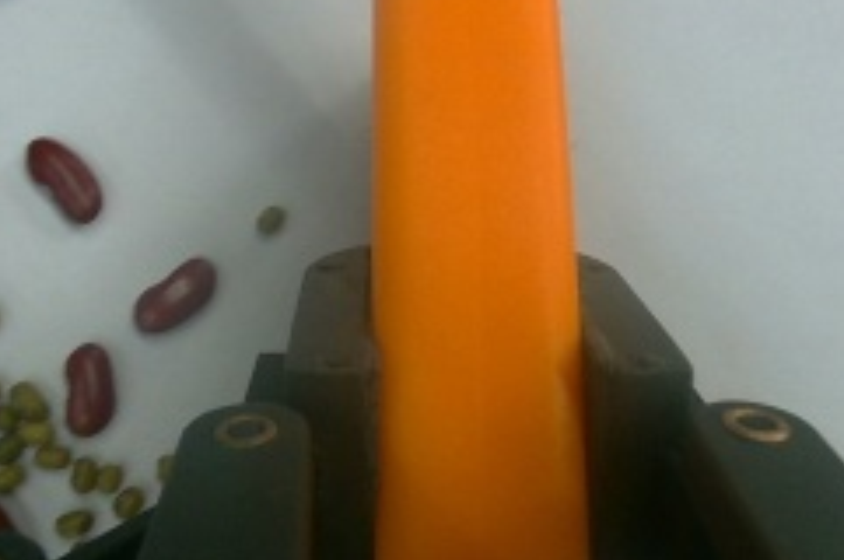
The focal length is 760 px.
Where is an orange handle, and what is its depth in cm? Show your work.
Pixel: (474, 337)
Endpoints: (372, 323), (579, 320)
Apparent span = sqrt((579 - 372)^2 + (323 - 320)^2) = 207 px
True span ≈ 1.9 cm
Depth = focal length * true span / apparent span = 760 * 1.9 / 207 = 7.0 cm
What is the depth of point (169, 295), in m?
0.130
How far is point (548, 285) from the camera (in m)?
0.068
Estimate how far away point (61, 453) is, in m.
0.121
